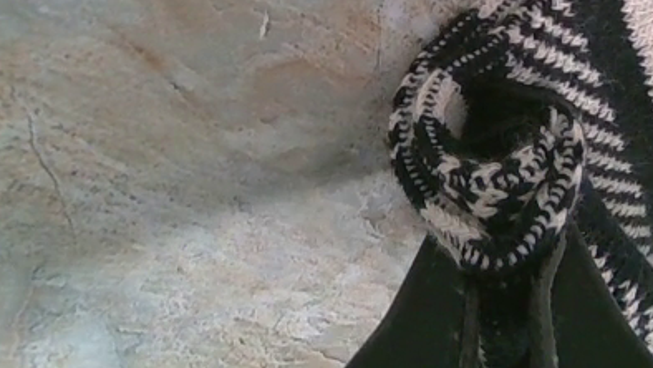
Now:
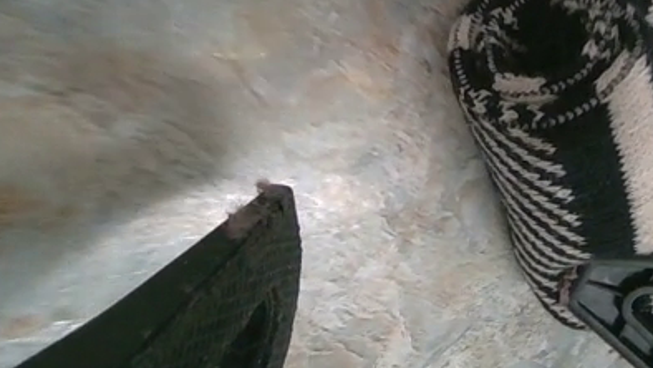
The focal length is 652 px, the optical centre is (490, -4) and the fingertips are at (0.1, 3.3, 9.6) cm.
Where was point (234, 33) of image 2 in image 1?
[139, 13]
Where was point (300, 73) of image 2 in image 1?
[242, 62]
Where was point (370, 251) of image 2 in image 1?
[351, 257]
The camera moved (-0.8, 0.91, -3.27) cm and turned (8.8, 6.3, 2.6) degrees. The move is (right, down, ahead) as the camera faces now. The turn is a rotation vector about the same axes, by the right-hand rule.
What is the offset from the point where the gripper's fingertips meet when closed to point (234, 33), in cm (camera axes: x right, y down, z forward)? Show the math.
In image 1: (139, 13)
Lens distortion: small
Corrected for the turn = (139, 13) rotated by (-8.8, -6.3, -2.6) degrees = (36, 139)
Parallax in x = 36 - 234 = -198 px
Pixels from centre = 36 - 490 = -454 px
Depth = (focal length · move right - pixels from centre · move ahead) / parallax = (652 · (-0.8) - (-454) · (-3.27)) / (-198) = (-521.6 - 1484.58) / (-198) = -2006.18 / (-198) = 10.1 cm
Right of the camera = (x - centre x) · depth / focal length = (234 - 490) · 10.1 / 652 = -4.0 cm
Down from the camera = (y - centre y) · depth / focal length = (33 - (-4)) · 10.1 / 652 = 0.6 cm
From the fingertips = (right, down, depth) - fingertips = (-4.0, 0.6, 10.1) - (0.1, 3.3, 9.6) = (-4.1, -2.7, 0.5) cm
Would the fingertips close on that exact spot? no
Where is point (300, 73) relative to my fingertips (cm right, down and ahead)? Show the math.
In image 1: (242, 62)
Lens distortion: small
Corrected for the turn = (242, 62) rotated by (-8.8, -6.3, -2.6) degrees = (153, 186)
Parallax in x = 153 - 300 = -147 px
Pixels from centre = 153 - 490 = -337 px
Depth = (focal length · move right - pixels from centre · move ahead) / parallax = (652 · (-0.8) - (-337) · (-3.27)) / (-147) = (-521.6 - 1101.99) / (-147) = -1623.59 / (-147) = 11.0 cm
Right of the camera = (x - centre x) · depth / focal length = (300 - 490) · 11.0 / 652 = -3.2 cm
Down from the camera = (y - centre y) · depth / focal length = (73 - (-4)) · 11.0 / 652 = 1.3 cm
From the fingertips = (right, down, depth) - fingertips = (-3.2, 1.3, 11.0) - (0.1, 3.3, 9.6) = (-3.3, -2.0, 1.4) cm
Would the fingertips close on that exact spot? no
